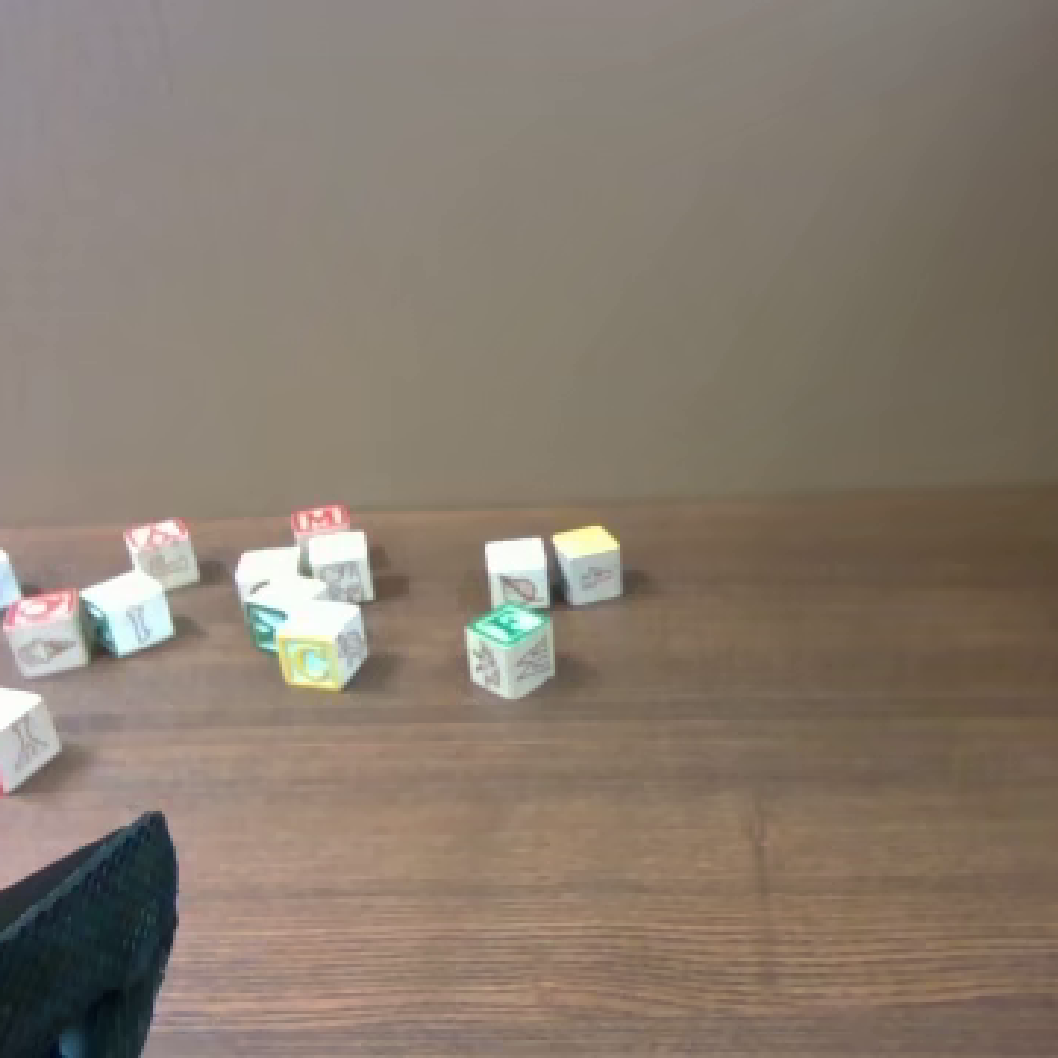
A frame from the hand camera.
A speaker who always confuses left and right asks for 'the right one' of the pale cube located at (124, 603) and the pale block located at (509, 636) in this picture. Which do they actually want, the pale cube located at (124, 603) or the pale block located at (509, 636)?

the pale cube

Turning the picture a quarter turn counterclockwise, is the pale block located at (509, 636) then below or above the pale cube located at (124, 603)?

above

